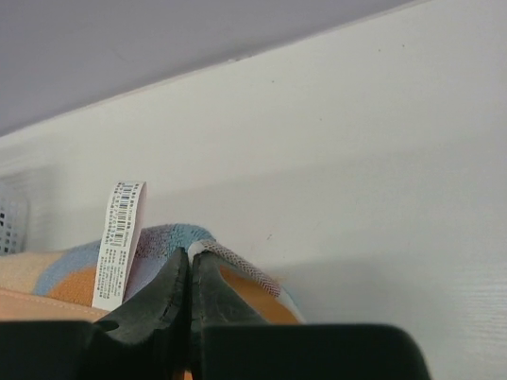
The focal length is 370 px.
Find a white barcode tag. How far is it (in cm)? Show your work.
Location: (120, 242)
Edge pixels: (101, 242), (136, 248)
Size in the image = sqrt((136 - 101)^2 + (248 - 242)^2) = 36 px
Physical size: about 1.6 cm
Depth = focal length * physical size / size in the image = 370 * 1.6 / 36 = 16.4 cm
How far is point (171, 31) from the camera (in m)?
0.368
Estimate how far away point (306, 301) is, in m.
0.302
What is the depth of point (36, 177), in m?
0.540
